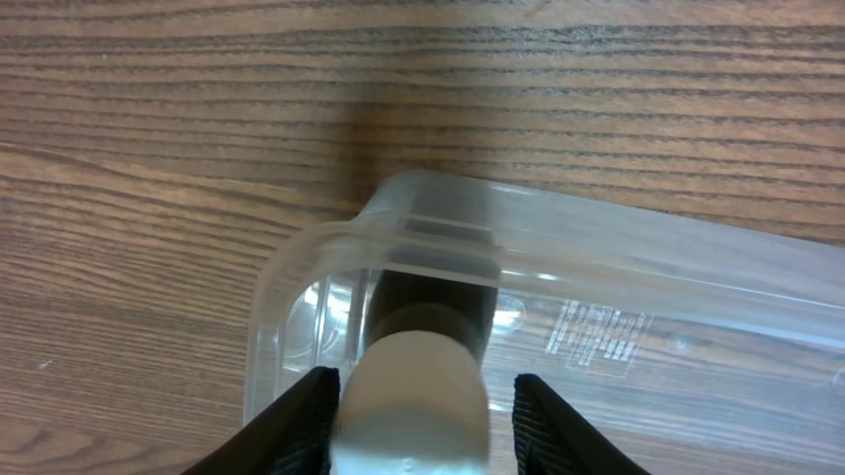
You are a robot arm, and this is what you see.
> Moving forward 20 cm along where it's aimed, does the hand stay short of the container at (670, 314)?
No.
> Estimate the left/right move needed to align the gripper with the container at (670, 314).
11.1 cm right.
